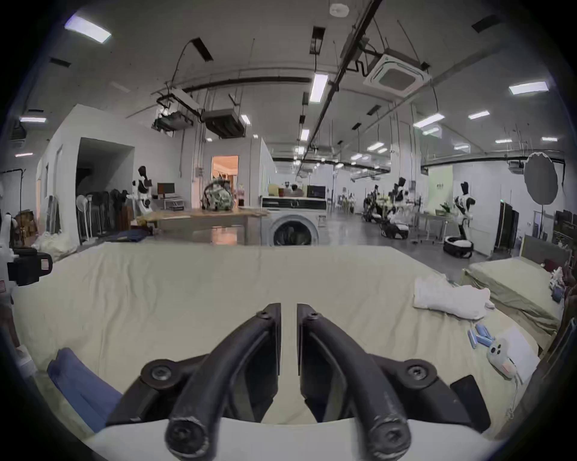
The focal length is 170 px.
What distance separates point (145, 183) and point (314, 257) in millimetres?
4009

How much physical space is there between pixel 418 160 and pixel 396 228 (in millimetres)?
4013

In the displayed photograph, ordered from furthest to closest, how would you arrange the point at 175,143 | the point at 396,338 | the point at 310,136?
the point at 310,136
the point at 175,143
the point at 396,338

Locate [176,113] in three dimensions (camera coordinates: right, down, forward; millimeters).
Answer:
(-3548, -3722, 3820)

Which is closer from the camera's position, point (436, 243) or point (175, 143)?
point (436, 243)

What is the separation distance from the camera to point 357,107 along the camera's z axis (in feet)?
19.563

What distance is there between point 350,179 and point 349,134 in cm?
247.5

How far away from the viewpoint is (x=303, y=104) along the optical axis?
6.291 metres

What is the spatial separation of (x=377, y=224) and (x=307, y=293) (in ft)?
21.574

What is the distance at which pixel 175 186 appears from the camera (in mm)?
5304

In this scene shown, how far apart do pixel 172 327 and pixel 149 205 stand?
4032mm

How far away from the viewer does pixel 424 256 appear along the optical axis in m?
2.527

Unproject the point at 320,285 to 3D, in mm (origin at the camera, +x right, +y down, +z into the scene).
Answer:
(112, 190, 566)

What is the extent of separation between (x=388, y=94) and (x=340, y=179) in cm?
442.6

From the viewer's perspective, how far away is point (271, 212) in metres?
1.486

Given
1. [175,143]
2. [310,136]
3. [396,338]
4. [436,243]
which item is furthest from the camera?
[310,136]

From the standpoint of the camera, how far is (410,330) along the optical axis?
1.019ft

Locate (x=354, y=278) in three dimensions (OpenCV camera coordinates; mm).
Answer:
(252, 186, 607)

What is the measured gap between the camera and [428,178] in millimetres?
3962

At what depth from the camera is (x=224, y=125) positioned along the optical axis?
15.668 ft

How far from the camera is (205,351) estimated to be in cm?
27.1

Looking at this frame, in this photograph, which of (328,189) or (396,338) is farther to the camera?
(328,189)

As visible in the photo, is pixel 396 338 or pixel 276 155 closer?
pixel 396 338
